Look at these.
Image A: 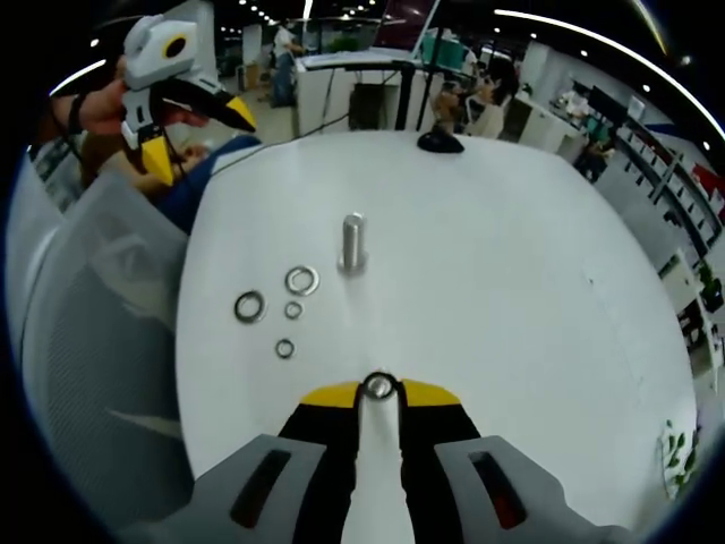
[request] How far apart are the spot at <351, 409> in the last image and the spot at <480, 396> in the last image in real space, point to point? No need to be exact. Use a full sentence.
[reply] The 3D distance between the spot at <351, 409> in the last image and the spot at <480, 396> in the last image comes to 16 cm.
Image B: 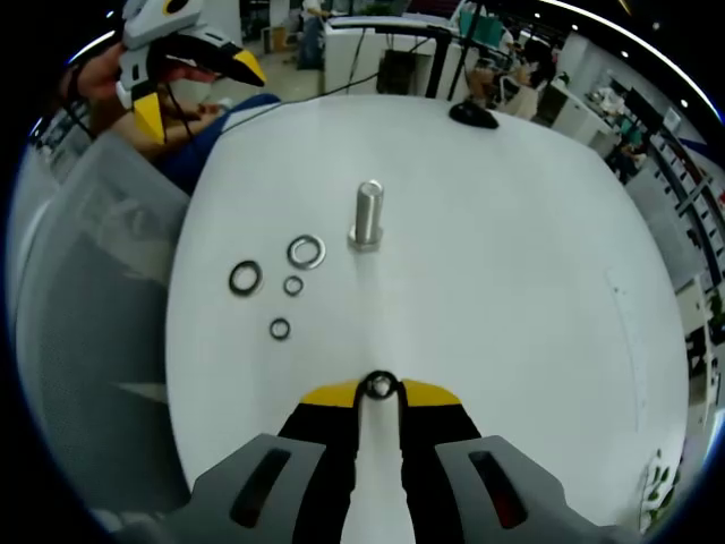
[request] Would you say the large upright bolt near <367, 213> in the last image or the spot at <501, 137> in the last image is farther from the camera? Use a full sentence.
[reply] Seen from the camera, of the large upright bolt near <367, 213> in the last image and the spot at <501, 137> in the last image the further one is the spot at <501, 137> in the last image.
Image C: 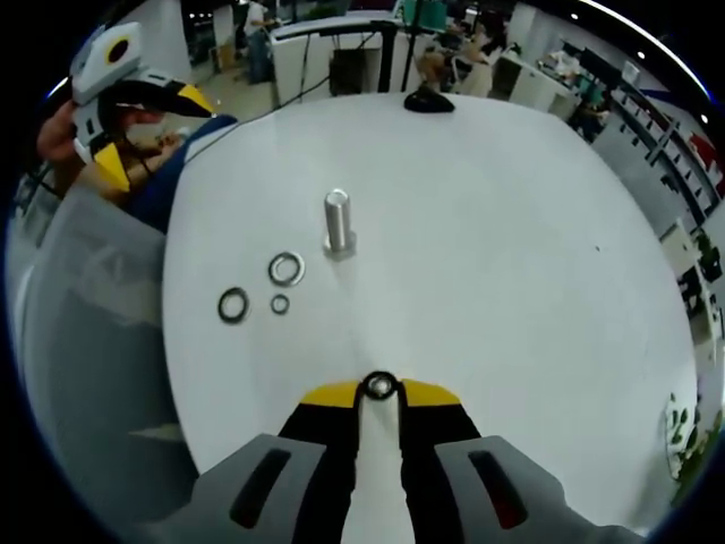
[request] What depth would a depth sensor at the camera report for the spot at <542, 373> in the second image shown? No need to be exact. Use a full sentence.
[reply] In camera coordinates, the spot at <542, 373> in the second image shown has a depth of 18 cm.
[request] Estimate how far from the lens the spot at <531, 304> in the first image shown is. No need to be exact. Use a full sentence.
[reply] The depth at the spot at <531, 304> in the first image shown is 25 cm.
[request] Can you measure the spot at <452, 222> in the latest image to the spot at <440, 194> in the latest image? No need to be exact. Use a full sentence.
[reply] The spot at <452, 222> in the latest image and the spot at <440, 194> in the latest image sit about 4 cm from each other.
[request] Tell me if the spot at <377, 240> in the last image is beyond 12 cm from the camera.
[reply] Yes.
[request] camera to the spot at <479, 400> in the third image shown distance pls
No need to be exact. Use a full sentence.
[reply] The distance from the camera to the spot at <479, 400> in the third image shown is 17 cm.
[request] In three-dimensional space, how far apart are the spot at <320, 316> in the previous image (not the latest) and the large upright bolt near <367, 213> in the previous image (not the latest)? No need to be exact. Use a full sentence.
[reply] The distance of the spot at <320, 316> in the previous image (not the latest) from the large upright bolt near <367, 213> in the previous image (not the latest) is about 9 cm.
